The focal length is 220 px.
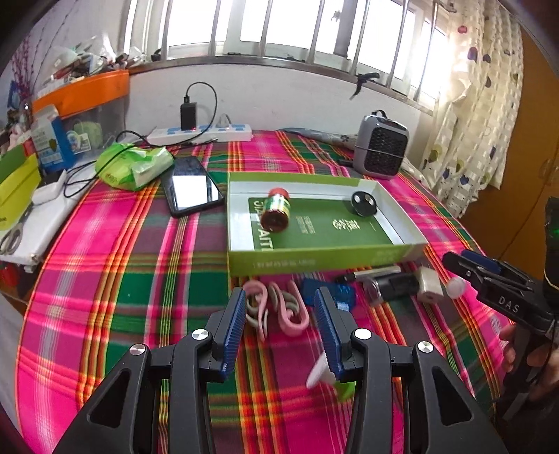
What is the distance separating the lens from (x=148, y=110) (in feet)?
1.516

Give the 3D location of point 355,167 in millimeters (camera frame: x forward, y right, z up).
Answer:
(415, 162, 148)

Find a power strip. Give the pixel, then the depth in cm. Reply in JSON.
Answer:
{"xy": [201, 134], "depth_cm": 43.3}

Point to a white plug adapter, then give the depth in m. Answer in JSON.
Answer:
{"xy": [429, 284], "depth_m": 0.200}

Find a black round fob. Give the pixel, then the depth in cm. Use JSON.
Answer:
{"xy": [363, 203], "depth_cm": 29.9}

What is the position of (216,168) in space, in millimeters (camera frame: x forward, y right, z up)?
(343, -107, 118)

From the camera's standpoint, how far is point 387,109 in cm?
56.2

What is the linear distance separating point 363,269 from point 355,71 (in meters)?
0.613

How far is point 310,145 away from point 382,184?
0.713 feet

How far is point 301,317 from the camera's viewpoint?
0.164 metres

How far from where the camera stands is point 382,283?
0.627 ft

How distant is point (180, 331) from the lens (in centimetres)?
15.2

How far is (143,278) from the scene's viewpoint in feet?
0.588

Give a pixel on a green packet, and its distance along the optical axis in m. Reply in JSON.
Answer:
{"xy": [135, 166], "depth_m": 0.251}

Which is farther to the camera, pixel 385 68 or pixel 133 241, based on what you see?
pixel 385 68

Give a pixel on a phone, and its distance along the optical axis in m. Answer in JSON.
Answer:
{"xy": [192, 190], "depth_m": 0.279}

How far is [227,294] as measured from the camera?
0.609 ft

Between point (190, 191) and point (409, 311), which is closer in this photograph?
point (409, 311)

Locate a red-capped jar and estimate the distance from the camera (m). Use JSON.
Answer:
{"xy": [276, 210], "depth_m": 0.234}

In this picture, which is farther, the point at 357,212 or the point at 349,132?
the point at 349,132

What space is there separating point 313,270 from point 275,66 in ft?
1.836

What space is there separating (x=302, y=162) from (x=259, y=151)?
98 mm

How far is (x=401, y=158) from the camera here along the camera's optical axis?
386 millimetres
